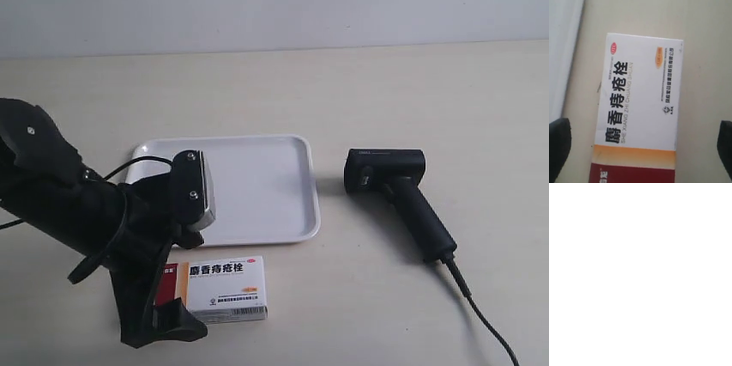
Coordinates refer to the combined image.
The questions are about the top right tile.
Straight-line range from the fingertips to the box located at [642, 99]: 22 mm.
